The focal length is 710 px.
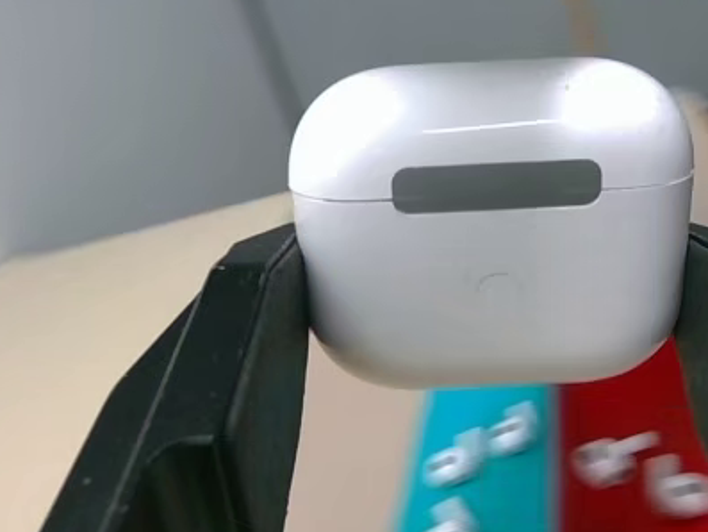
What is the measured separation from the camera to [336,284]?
92 millimetres

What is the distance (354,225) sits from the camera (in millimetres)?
88

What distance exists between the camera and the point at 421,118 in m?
0.084

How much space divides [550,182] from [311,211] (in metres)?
0.030

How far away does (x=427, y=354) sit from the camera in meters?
0.093

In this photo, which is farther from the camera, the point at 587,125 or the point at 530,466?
the point at 530,466

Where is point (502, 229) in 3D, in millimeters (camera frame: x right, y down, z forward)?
(18, -4, 86)

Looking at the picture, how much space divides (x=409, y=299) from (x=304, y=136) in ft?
0.080

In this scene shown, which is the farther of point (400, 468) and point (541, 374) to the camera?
point (400, 468)

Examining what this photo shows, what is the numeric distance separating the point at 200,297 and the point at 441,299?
0.099 feet

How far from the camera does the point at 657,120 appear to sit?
0.080 metres

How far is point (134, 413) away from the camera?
6.6cm

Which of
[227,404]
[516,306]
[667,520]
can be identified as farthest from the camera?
[667,520]

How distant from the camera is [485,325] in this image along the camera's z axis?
3.55 inches

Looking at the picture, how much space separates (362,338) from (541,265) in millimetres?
25

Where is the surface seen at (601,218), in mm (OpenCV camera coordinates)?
(30, -6, 83)

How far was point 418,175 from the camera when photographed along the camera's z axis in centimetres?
8.5
